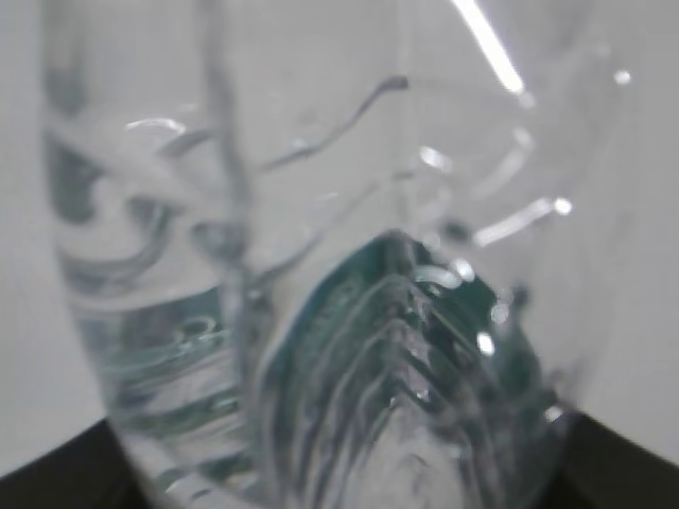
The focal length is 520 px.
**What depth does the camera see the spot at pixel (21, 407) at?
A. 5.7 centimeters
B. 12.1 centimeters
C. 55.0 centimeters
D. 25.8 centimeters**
D. 25.8 centimeters

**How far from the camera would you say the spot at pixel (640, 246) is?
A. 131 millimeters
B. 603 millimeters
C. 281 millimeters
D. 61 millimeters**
C. 281 millimeters

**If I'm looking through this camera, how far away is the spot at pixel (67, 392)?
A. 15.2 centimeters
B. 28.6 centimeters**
B. 28.6 centimeters

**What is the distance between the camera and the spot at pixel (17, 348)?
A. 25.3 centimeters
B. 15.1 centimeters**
A. 25.3 centimeters

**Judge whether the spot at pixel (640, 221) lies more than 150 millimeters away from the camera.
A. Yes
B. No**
A. Yes

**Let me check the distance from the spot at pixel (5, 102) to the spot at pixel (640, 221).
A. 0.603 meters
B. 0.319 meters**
B. 0.319 meters

